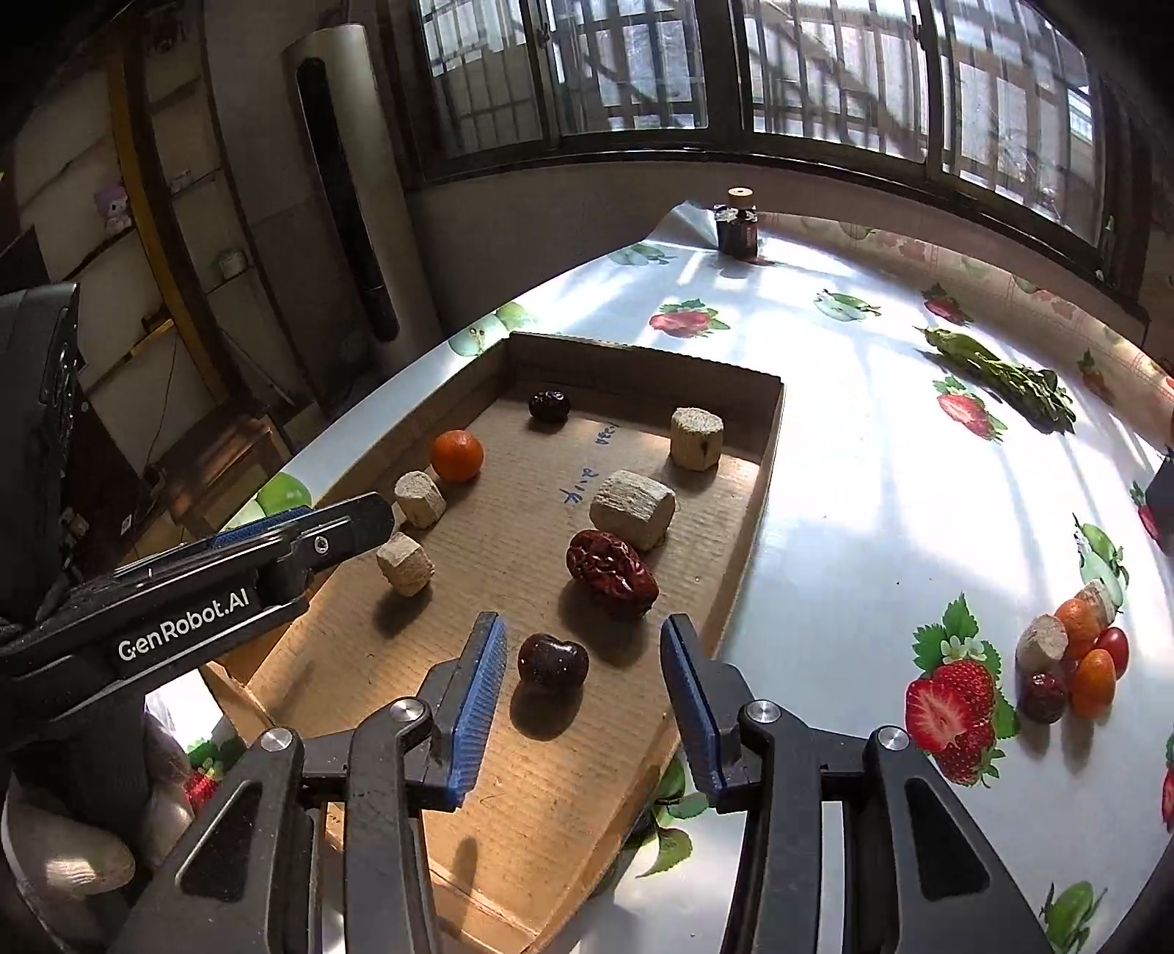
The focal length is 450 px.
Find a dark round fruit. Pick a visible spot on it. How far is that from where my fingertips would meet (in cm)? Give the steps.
Where the fingertips would meet: at (583, 630), depth: about 12.9 cm
Dark round fruit: at (552, 661), depth: about 16.0 cm
Ahead = object depth - fingertip depth = 16.0 - 12.9 = 3.1 cm
Right of the fingertips: about -1.1 cm
Down from the fingertips: about 2.1 cm
Straight-line distance = sqrt(ahead^2 + right^2 + down^2) = sqrt(3.1^2 + (-1.1)^2 + 2.1^2) = 3.9 cm
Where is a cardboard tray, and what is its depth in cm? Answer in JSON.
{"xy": [764, 470], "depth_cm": 21.1}
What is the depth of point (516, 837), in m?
0.132
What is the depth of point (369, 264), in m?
1.450
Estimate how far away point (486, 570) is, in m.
0.217
